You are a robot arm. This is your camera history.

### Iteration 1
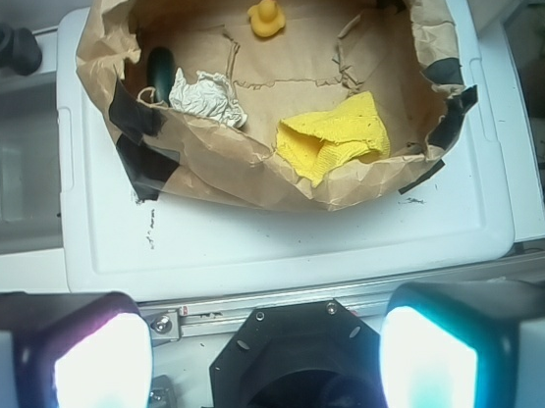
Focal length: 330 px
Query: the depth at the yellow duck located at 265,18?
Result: Somewhere near 291 millimetres.

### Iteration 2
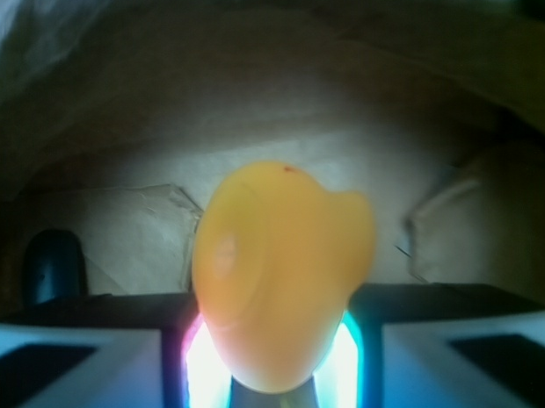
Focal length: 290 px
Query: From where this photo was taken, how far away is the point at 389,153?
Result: I'd estimate 143 millimetres.
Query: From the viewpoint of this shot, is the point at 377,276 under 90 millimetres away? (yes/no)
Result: no
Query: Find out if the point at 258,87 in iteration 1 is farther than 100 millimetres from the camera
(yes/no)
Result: yes
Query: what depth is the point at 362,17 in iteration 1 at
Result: 300 millimetres from the camera.
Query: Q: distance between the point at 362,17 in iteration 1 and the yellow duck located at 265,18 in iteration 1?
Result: It's about 92 millimetres.
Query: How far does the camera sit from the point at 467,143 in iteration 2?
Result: About 138 millimetres from the camera.
